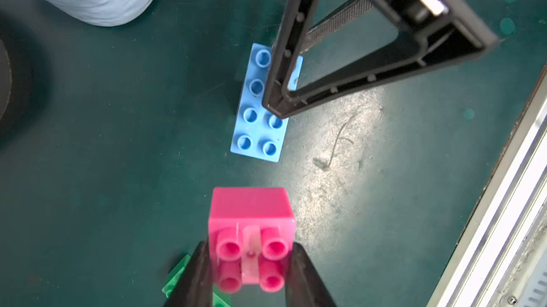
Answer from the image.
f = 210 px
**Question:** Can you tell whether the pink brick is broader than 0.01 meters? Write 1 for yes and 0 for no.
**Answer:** 1

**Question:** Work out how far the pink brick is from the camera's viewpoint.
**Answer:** 0.075 meters

